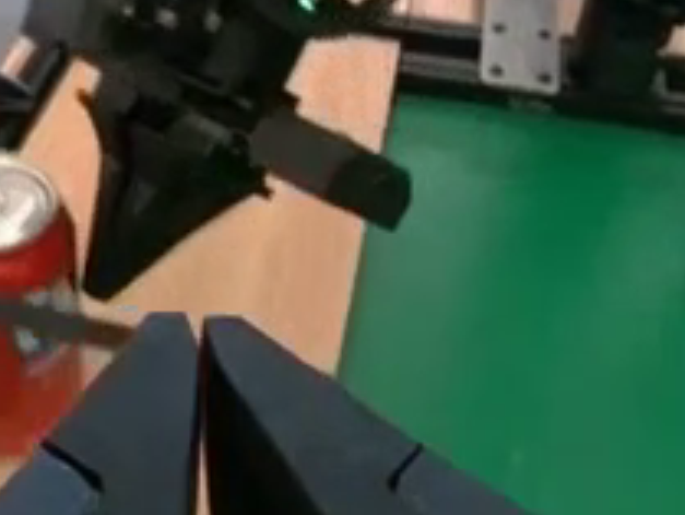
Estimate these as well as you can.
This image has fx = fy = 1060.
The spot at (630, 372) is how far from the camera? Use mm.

about 605 mm

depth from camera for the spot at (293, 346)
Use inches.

about 20.5 in

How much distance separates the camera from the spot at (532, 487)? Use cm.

about 54.5 cm

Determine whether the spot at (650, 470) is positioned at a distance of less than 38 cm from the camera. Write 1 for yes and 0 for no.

0

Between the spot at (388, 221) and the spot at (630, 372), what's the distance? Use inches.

about 10.6 in

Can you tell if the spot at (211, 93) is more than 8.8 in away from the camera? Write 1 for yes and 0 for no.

1

